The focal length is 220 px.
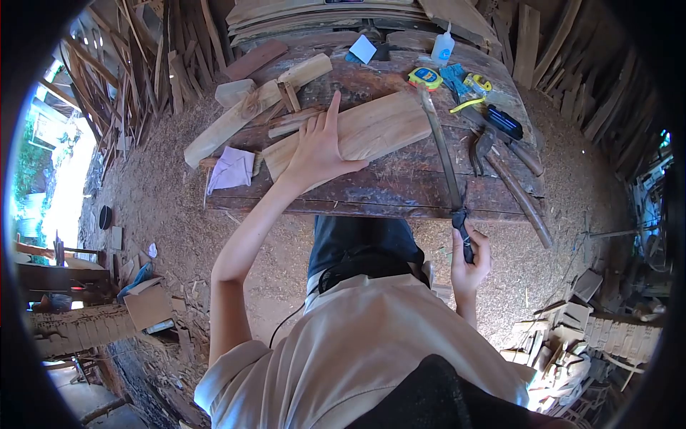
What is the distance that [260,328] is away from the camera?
1176 mm

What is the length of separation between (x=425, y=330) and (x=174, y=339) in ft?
5.996

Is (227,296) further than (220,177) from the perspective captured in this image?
No

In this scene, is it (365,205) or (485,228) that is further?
(485,228)

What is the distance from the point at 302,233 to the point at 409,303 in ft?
3.421

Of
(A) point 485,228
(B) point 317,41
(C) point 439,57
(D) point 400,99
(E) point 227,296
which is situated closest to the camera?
(E) point 227,296

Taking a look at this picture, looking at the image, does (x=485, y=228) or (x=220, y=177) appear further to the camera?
(x=485, y=228)

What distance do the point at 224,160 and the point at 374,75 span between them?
381mm

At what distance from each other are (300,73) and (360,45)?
0.572 feet

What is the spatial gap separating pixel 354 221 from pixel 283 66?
1.623 ft

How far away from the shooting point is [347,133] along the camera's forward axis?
371 mm

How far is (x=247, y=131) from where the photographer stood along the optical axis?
1.365ft

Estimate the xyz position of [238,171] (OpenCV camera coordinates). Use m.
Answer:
(-0.207, -0.090, 0.379)

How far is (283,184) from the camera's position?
0.324 metres

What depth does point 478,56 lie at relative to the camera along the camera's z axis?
17.58 inches

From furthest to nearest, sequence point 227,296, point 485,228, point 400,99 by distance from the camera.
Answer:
point 485,228 > point 400,99 > point 227,296

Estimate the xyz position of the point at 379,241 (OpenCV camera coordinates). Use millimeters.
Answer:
(95, 67, 628)

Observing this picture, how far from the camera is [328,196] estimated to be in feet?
1.294

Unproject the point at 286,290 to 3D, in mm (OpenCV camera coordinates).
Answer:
(-358, 435, 1230)

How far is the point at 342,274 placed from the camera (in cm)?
50.0

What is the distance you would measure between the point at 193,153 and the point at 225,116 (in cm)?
10.9

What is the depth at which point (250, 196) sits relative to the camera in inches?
15.47

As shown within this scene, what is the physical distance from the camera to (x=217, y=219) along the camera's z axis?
1.263m
